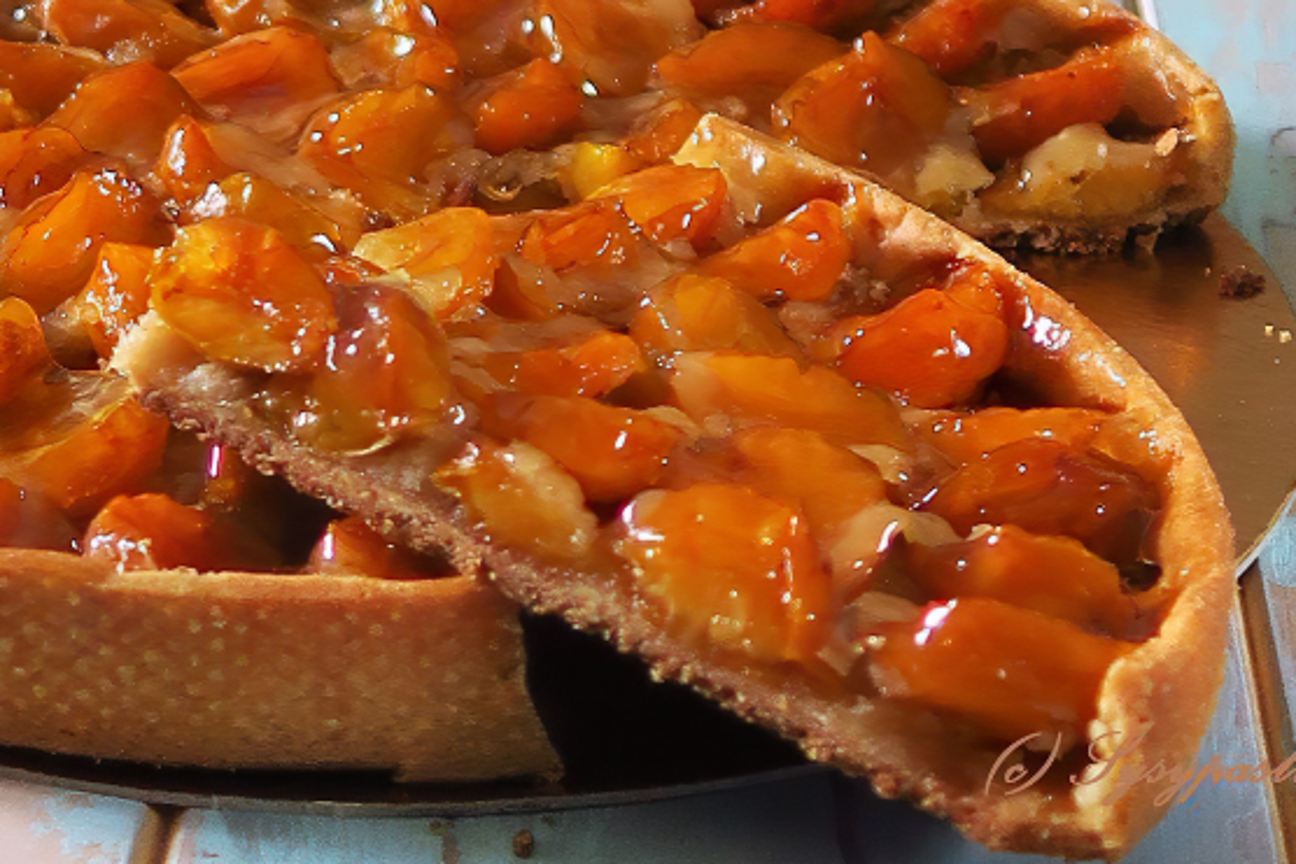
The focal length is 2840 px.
Between the mirabelle plum @ [996, 667] and the round tart @ [178, 143], the distance is 129 millimeters.
Measured point to point, the spot at pixel [141, 429] and the tart slice @ [756, 464] are 70 millimeters apart.
The depth of the mirabelle plum @ [996, 667] is 290 millimeters.
In this photo, of the round tart @ [178, 143] and the tart slice @ [756, 464], the more distant one is the round tart.
The distance from the camera to the spot at pixel [1005, 129] is 390 millimeters.
